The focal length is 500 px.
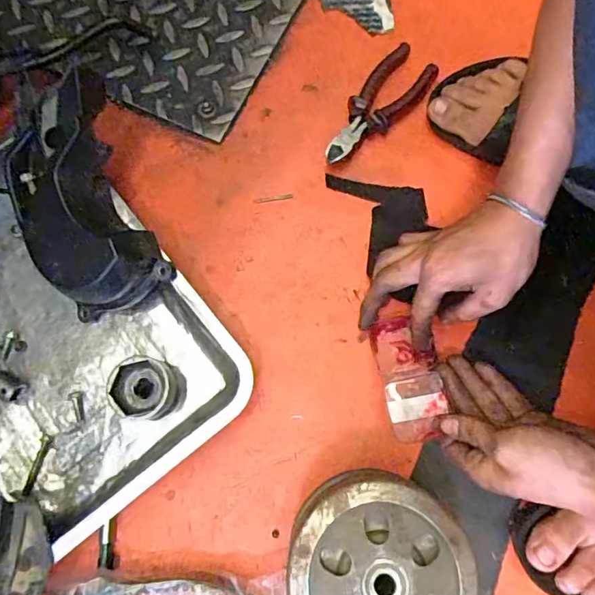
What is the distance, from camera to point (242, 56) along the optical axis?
0.543 m

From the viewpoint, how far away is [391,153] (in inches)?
20.04

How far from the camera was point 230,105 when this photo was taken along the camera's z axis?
53.1 cm

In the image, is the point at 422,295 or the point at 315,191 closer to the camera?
the point at 422,295

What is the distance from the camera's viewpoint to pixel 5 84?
508 mm

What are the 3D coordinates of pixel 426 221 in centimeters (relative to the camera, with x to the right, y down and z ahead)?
(12.5, -7.4, 48.3)

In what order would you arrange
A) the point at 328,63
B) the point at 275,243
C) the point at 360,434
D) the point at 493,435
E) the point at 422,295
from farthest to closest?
the point at 328,63 > the point at 275,243 > the point at 360,434 > the point at 422,295 > the point at 493,435

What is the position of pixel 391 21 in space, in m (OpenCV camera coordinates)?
(0.104, -0.304, 0.549)

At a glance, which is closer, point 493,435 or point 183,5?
point 493,435

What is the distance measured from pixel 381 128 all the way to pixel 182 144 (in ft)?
0.677

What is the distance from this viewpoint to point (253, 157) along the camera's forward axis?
0.512 m

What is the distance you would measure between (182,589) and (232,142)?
40.9 centimetres

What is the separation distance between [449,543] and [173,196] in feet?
1.288

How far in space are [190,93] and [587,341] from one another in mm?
472

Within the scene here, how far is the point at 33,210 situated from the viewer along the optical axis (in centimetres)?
43.3

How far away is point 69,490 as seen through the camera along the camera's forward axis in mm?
436

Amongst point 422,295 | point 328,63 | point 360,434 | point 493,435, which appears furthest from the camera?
point 328,63

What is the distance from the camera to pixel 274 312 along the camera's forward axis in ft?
1.551

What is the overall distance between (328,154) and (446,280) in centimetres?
18.8

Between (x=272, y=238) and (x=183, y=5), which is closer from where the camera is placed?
(x=272, y=238)

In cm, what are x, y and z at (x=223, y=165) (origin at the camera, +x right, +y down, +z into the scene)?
(-7.6, -13.5, 51.0)

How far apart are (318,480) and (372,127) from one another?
13.50 inches

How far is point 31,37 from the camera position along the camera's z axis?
0.572 metres
